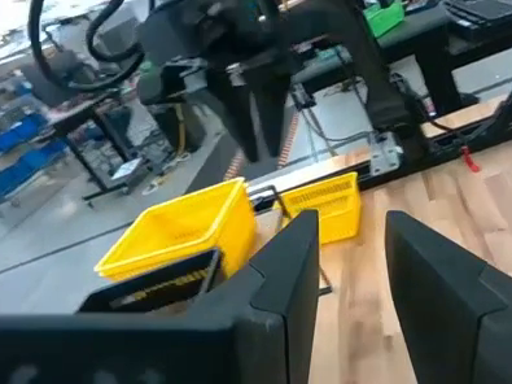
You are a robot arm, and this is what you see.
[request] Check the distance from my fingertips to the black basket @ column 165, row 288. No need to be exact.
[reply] 14 in
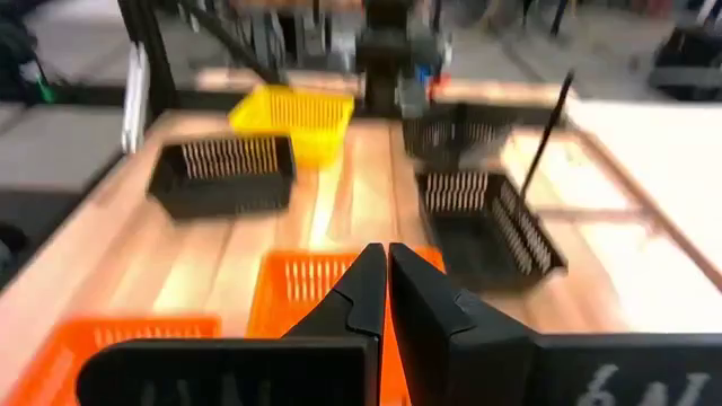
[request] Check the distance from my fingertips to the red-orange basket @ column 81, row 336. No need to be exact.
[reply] 11 in
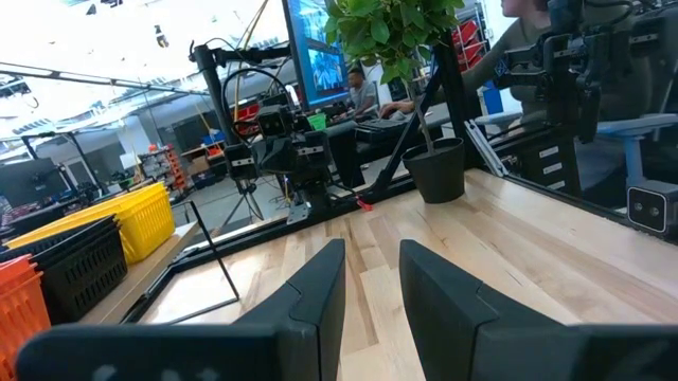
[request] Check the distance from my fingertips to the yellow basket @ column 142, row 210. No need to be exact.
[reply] 17 in
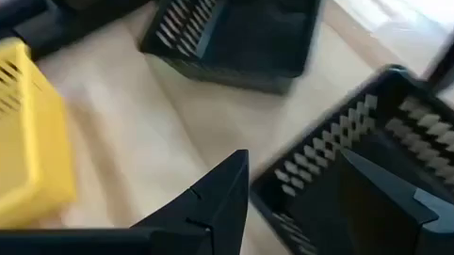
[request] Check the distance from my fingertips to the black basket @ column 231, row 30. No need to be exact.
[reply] 7 in
